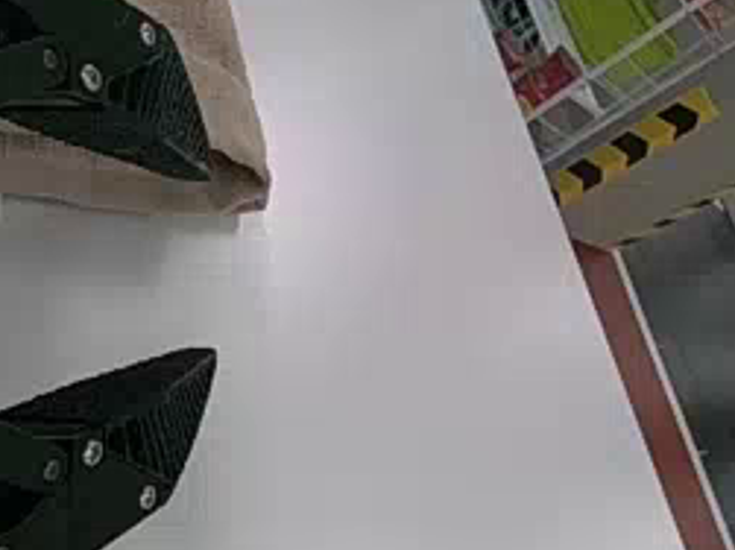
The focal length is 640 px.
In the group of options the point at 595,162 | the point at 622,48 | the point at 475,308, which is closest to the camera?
the point at 475,308

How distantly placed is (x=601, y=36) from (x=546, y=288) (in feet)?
4.362

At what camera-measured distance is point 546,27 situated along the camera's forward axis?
210.2 centimetres

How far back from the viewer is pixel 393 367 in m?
0.331

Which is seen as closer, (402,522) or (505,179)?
(402,522)

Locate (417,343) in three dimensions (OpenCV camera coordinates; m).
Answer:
(0.029, 0.038, 0.352)

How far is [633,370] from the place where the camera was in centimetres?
277.6

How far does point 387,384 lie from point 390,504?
0.058 metres

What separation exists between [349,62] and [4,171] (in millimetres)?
260

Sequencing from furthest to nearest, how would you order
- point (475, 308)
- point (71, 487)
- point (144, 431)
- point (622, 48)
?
point (622, 48)
point (475, 308)
point (144, 431)
point (71, 487)

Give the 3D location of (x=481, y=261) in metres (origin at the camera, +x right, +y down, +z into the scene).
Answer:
(0.081, -0.009, 0.440)

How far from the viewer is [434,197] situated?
17.06 inches

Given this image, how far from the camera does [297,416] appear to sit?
275 mm

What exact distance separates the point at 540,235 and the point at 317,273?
0.272 meters

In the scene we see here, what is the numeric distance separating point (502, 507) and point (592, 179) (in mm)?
2173

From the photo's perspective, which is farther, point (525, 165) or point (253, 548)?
point (525, 165)

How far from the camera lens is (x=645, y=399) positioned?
107.94 inches

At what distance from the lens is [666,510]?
0.471 meters

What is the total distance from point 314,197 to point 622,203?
2499 mm

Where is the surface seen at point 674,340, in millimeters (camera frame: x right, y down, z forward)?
(1690, 364, 3326)

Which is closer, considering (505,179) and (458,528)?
(458,528)

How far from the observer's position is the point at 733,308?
4.497m

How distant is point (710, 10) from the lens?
1400 mm
